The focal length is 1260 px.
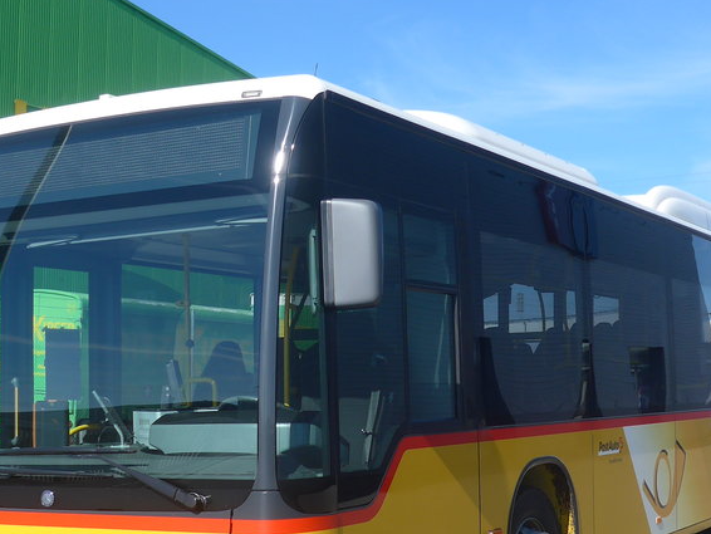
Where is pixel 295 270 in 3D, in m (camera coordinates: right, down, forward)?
(-0.26, 0.02, 5.49)

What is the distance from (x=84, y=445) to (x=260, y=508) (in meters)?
1.00

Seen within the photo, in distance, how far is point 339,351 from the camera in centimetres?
562

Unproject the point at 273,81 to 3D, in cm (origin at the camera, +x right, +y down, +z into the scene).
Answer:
(-37, -84, 577)

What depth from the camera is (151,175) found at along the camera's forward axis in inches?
232

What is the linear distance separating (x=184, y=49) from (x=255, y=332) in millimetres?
29026

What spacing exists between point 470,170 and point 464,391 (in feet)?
4.34

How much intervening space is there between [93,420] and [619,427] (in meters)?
4.41

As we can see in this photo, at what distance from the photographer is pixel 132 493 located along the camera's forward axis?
18.1 ft

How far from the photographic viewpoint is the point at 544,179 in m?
8.21

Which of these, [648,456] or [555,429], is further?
[648,456]

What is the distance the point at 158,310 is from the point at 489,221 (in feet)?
7.71

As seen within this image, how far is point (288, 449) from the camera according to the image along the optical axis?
5.34m

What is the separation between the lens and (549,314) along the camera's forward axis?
796 cm

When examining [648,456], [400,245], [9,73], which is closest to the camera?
[400,245]

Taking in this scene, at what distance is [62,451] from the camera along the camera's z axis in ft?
19.0

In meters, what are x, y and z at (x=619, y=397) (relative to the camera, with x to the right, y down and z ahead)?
(1.90, 0.94, 8.96)

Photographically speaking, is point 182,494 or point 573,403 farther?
point 573,403

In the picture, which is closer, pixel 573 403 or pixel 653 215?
pixel 573 403

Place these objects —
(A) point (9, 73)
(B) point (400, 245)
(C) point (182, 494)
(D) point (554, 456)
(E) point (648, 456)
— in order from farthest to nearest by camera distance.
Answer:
(A) point (9, 73) → (E) point (648, 456) → (D) point (554, 456) → (B) point (400, 245) → (C) point (182, 494)

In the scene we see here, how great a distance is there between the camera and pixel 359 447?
5706mm

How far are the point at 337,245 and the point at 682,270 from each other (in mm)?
6111

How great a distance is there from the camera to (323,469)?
17.8ft
